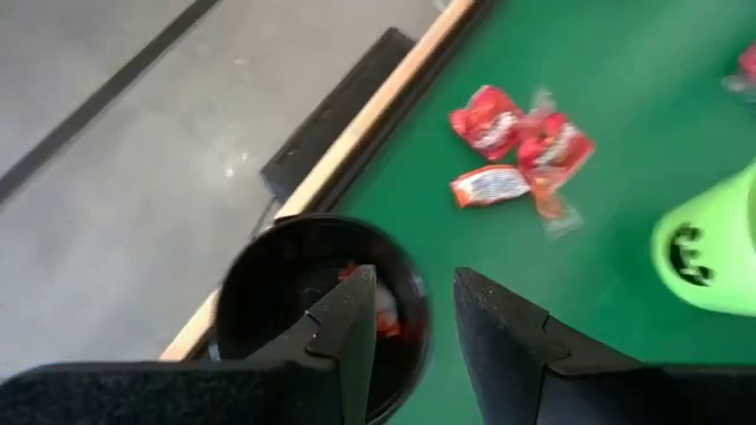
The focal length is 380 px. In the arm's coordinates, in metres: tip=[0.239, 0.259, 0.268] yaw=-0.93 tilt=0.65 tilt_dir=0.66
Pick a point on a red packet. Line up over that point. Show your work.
Red packet: pixel (484, 123)
Going straight down, the gripper lands at: (398, 319)
Offset right in the image ≈ 0.095 m
Offset up in the image ≈ 0.203 m
Image right, in the arm's axes = (cos(yaw), sin(yaw)) = (cos(-0.93), sin(-0.93)) = (0.598, -0.802)
Image up, in the arm's axes = (-sin(yaw), cos(yaw)) = (0.802, 0.598)
Move = offset right · image right + offset up · image up = 0.095 · (0.598, -0.802) + 0.203 · (0.802, 0.598) = (0.220, 0.045) m
Target = tip + move = (0.239, 0.259) + (0.220, 0.045) = (0.459, 0.304) m
Length of the move = √(0.220² + 0.045²) = 0.225 m
Lined up to begin with (within 0.02 m)? 0.225 ≥ 0.02, so no
